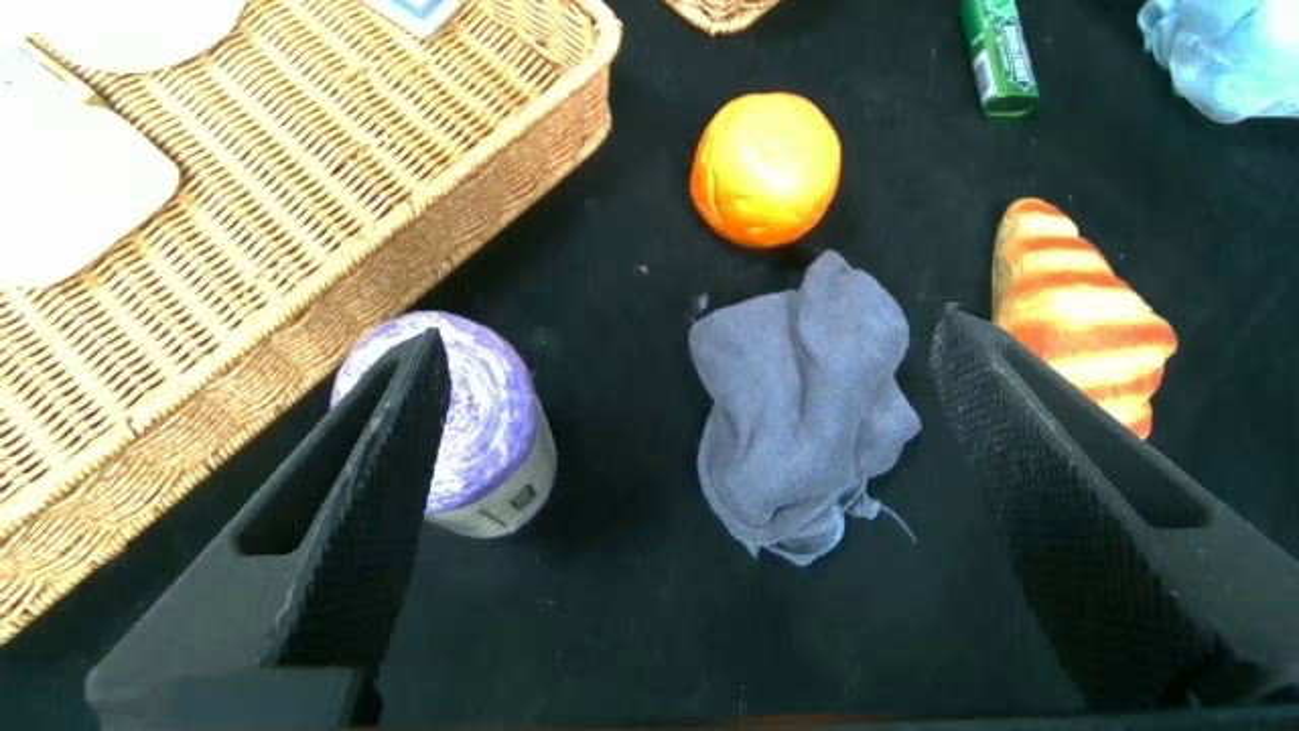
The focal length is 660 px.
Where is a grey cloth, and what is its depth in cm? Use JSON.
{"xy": [800, 407], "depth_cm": 26.5}
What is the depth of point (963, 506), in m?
0.312
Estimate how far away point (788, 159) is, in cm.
29.0
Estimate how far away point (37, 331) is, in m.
0.301
